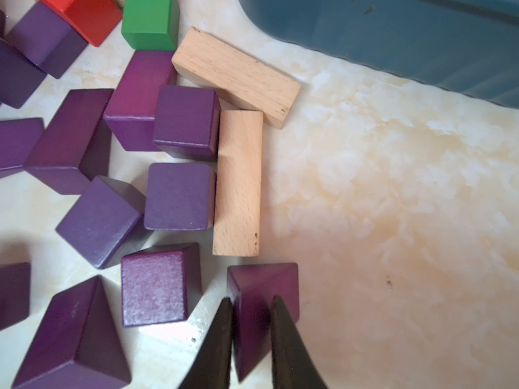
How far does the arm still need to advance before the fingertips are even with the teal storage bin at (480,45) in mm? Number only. 53
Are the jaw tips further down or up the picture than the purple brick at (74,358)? up
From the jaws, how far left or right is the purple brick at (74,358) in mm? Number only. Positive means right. -77
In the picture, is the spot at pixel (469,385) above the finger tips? no
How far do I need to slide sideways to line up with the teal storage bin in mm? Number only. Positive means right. 103
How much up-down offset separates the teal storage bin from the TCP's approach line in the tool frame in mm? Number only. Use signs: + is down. -95
